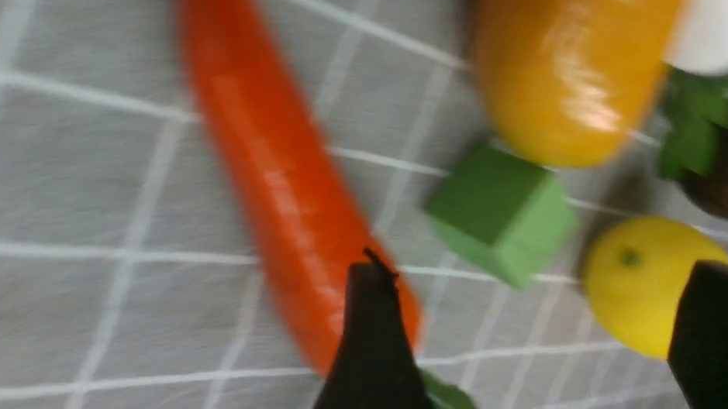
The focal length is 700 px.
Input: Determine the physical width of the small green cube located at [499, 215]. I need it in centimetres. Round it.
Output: about 5 centimetres
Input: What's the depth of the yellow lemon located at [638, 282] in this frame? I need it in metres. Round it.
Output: about 0.31 metres
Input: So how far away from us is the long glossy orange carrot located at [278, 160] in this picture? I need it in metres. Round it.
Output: about 0.17 metres
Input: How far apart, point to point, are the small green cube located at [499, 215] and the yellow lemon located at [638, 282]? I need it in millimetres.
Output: about 124 millimetres
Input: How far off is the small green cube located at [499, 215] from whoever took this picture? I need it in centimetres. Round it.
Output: about 24 centimetres
